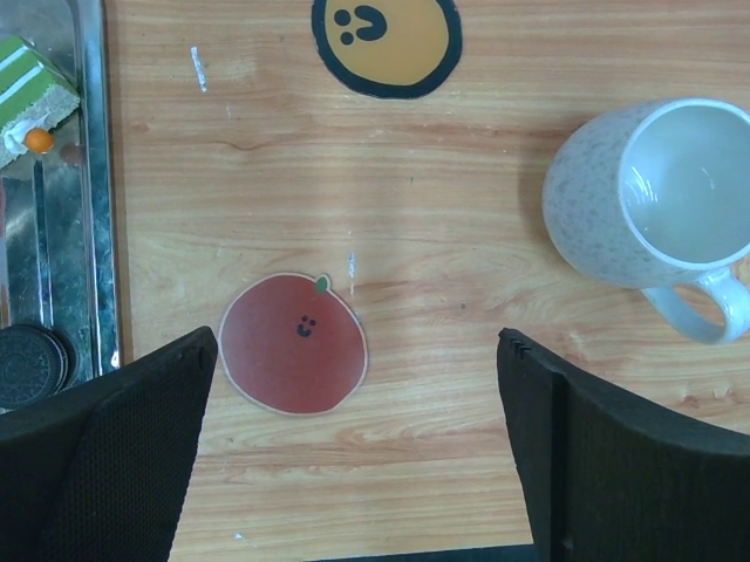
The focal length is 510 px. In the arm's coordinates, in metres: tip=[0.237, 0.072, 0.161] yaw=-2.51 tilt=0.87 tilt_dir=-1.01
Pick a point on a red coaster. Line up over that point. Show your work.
Red coaster: at (293, 343)
Where the gripper would land: (348, 311)
Offset right in the image: about -0.032 m
Offset up in the image: about -0.019 m
Image right, in the arm's axes = (cos(yaw), sin(yaw)) = (cos(-2.51), sin(-2.51)) = (-0.807, -0.590)
Image up, in the arm's axes = (-sin(yaw), cos(yaw)) = (0.590, -0.807)
Move = offset right * image right + offset up * image up = -0.032 * (-0.807, -0.590) + (-0.019) * (0.590, -0.807) = (0.015, 0.034) m
Goal = tip + move = (0.237, 0.072) + (0.015, 0.034) = (0.252, 0.106) m
Distance to move = sqrt(0.015^2 + 0.034^2) = 0.037 m
Lined up before the move (within 0.02 m)? 0.037 >= 0.02, so no
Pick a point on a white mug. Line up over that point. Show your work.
White mug: at (658, 193)
Where the gripper would land: (348, 311)
Offset right in the image: about 0.182 m
Offset up in the image: about 0.070 m
Image right, in the arm's axes = (cos(yaw), sin(yaw)) = (cos(-2.51), sin(-2.51)) = (-0.807, -0.590)
Image up, in the arm's axes = (-sin(yaw), cos(yaw)) = (0.590, -0.807)
Move = offset right * image right + offset up * image up = 0.182 * (-0.807, -0.590) + 0.070 * (0.590, -0.807) = (-0.106, -0.164) m
Goal = tip + move = (0.237, 0.072) + (-0.106, -0.164) = (0.131, -0.092) m
Distance to move = sqrt((-0.106)^2 + (-0.164)^2) = 0.195 m
Lined up before the move (within 0.02 m)? 0.195 >= 0.02, so no
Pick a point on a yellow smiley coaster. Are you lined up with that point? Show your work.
Yellow smiley coaster: at (387, 41)
Where the gripper would land: (348, 311)
Offset right in the image: about 0.023 m
Offset up in the image: about 0.159 m
Image right, in the arm's axes = (cos(yaw), sin(yaw)) = (cos(-2.51), sin(-2.51)) = (-0.807, -0.590)
Image up, in the arm's axes = (-sin(yaw), cos(yaw)) = (0.590, -0.807)
Move = offset right * image right + offset up * image up = 0.023 * (-0.807, -0.590) + 0.159 * (0.590, -0.807) = (0.075, -0.142) m
Goal = tip + move = (0.237, 0.072) + (0.075, -0.142) = (0.312, -0.070) m
Distance to move = sqrt(0.075^2 + (-0.142)^2) = 0.161 m
Lined up (within 0.02 m)? 0.161 >= 0.02, so no
